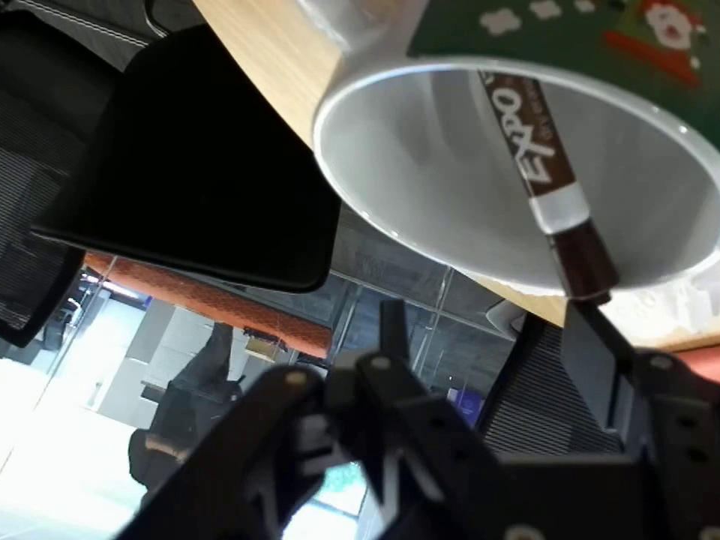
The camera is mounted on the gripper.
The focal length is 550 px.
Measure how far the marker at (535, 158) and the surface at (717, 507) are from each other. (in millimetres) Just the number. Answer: 93
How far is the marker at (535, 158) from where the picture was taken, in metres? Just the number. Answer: 0.142
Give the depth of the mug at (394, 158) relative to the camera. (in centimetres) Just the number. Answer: 19.0
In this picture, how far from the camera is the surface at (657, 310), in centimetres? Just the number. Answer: 36.1
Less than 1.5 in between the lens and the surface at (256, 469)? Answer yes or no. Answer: no
